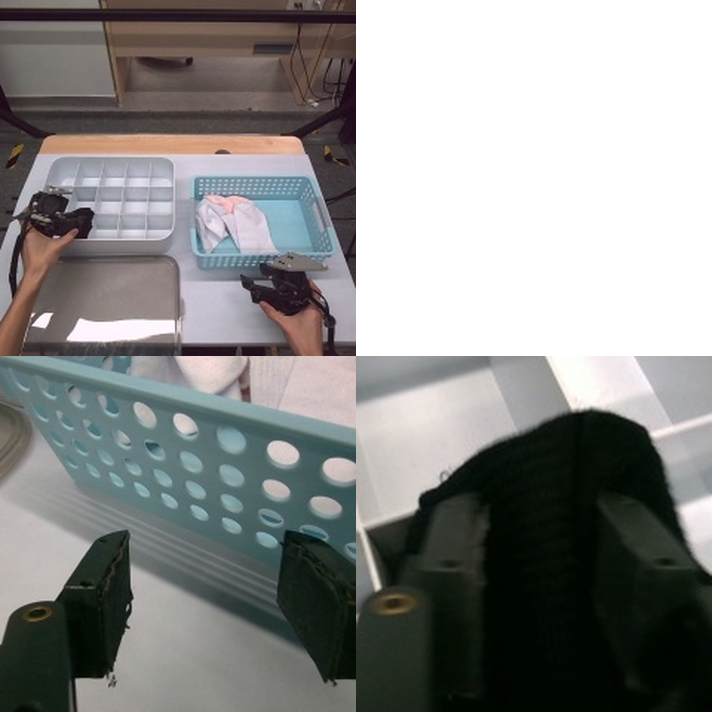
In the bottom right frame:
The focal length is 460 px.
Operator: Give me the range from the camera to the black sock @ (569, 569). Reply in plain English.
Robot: From the lens, the black sock @ (569, 569) is about 9 cm away.
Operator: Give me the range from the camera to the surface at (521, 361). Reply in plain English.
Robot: From the lens, the surface at (521, 361) is about 14 cm away.
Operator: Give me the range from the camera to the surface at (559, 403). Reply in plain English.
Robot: From the lens, the surface at (559, 403) is about 13 cm away.
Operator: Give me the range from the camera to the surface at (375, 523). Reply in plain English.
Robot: From the lens, the surface at (375, 523) is about 10 cm away.
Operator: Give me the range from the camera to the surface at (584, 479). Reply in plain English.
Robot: From the lens, the surface at (584, 479) is about 9 cm away.
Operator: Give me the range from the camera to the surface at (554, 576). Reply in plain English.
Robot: From the lens, the surface at (554, 576) is about 9 cm away.
